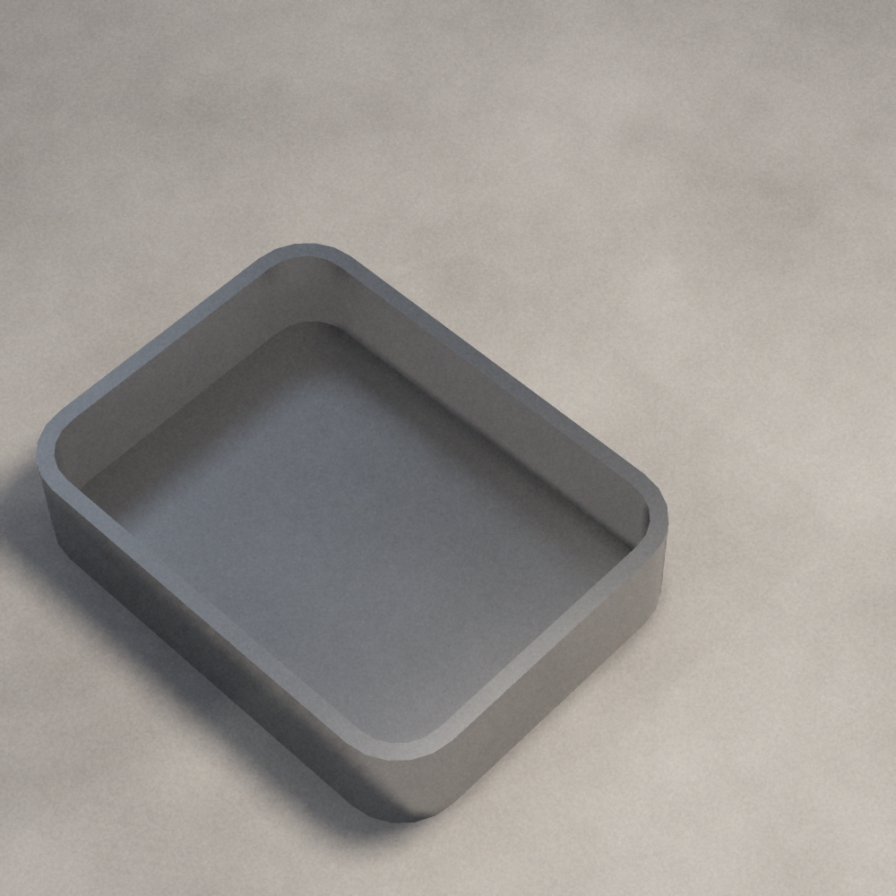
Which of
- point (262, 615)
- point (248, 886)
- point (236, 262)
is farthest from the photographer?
point (236, 262)

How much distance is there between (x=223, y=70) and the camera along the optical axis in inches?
25.29

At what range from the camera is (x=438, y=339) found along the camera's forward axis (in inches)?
21.76

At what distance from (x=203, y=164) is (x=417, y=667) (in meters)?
0.16

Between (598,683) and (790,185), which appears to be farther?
(790,185)

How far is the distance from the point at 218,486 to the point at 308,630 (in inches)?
1.77

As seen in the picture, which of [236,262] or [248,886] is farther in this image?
[236,262]

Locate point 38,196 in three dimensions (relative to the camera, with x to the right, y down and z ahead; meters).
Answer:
(-0.105, -0.064, 0.617)

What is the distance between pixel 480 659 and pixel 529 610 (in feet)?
0.05

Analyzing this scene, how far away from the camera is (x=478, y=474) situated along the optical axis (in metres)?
0.56

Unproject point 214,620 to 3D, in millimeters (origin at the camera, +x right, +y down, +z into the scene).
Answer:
(-49, 36, 509)

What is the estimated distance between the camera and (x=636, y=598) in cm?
52.6

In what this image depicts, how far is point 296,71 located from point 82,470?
0.14 m

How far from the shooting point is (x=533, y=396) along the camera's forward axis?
21.37 inches

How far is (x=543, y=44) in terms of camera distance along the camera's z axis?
2.121 feet

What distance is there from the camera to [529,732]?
1.717 feet

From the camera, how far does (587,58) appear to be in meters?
0.64

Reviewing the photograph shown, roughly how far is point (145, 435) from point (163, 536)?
29 mm

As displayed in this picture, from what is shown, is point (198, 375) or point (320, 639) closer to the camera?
point (320, 639)

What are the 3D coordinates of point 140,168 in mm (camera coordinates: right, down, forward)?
(-79, -72, 622)

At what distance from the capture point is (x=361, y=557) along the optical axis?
1.794 feet

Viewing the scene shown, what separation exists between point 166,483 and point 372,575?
55 mm

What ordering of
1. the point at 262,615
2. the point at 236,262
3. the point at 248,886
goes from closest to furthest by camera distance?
the point at 248,886, the point at 262,615, the point at 236,262
